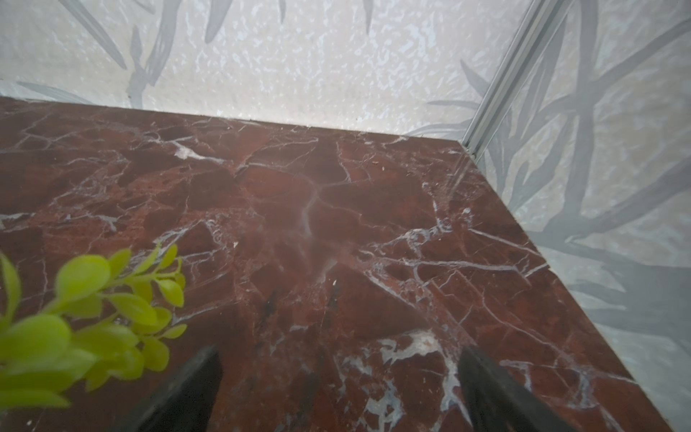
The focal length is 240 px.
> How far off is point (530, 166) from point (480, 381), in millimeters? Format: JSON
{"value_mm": 403}
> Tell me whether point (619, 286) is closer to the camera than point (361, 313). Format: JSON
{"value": false}
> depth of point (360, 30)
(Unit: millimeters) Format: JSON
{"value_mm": 369}
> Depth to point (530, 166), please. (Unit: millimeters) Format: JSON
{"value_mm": 373}
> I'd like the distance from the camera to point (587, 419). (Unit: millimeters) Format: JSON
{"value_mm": 179}
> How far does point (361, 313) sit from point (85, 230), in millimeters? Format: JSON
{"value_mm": 268}
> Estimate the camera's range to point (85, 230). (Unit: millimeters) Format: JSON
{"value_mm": 228}
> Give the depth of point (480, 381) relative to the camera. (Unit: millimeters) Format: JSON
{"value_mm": 81}
